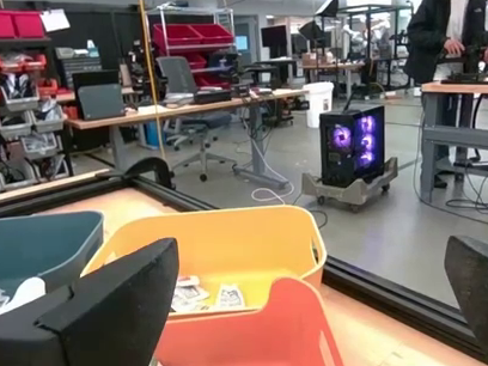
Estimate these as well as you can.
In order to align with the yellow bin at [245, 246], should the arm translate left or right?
left

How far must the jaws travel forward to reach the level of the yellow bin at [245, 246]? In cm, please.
29.5 cm

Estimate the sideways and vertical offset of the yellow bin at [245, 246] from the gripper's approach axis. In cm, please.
left by 4.1 cm; down by 16.7 cm

